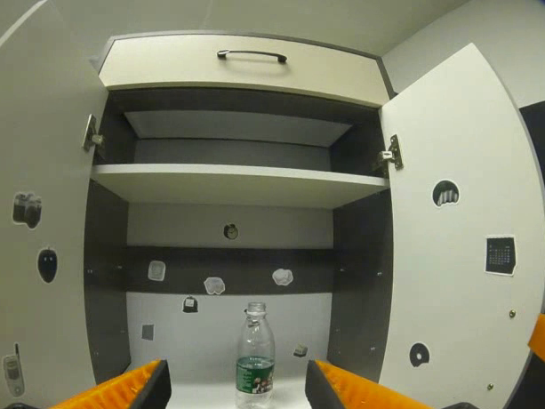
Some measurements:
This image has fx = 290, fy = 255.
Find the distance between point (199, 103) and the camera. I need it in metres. 0.466 m
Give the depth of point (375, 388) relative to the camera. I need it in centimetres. 10.0 cm
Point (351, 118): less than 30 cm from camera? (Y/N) N
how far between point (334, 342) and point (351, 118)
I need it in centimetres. 54.2 cm
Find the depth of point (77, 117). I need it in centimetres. 28.6 cm
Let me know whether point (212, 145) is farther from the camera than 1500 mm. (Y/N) N
